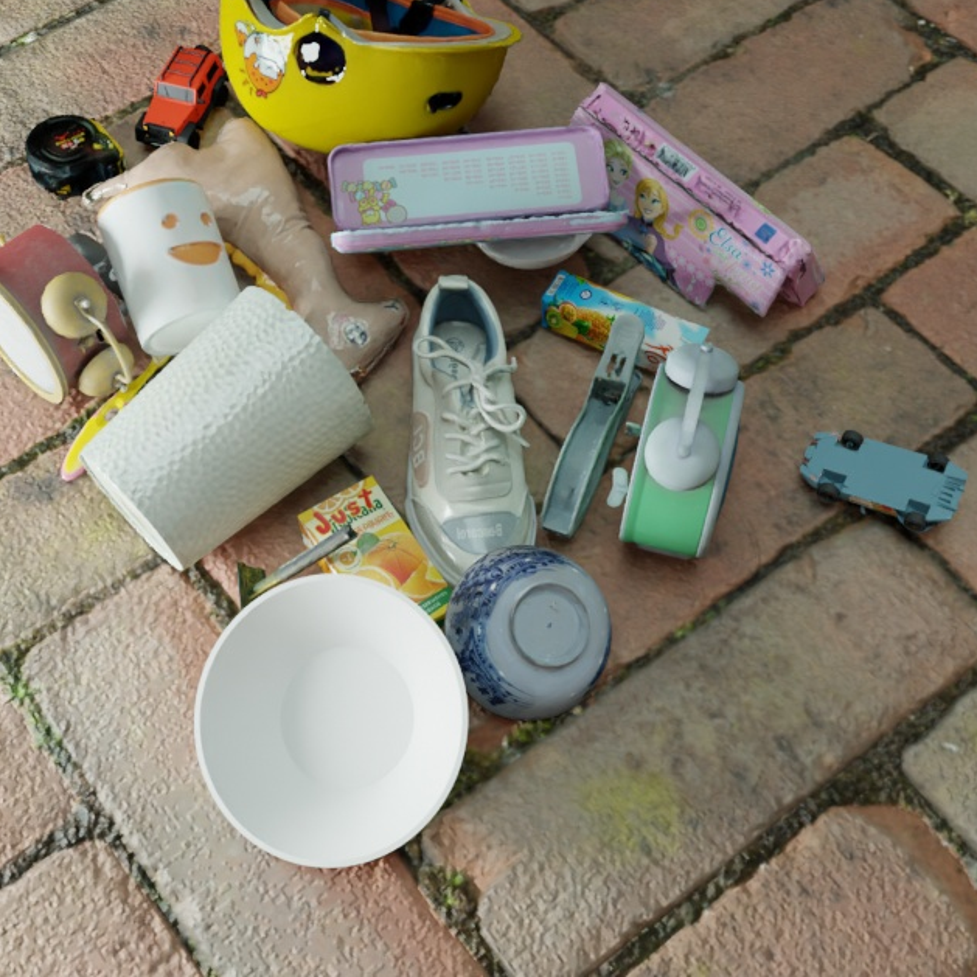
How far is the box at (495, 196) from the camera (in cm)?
105.6
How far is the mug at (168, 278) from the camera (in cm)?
103.6
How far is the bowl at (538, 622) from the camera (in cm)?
90.1
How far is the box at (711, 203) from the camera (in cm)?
110.2
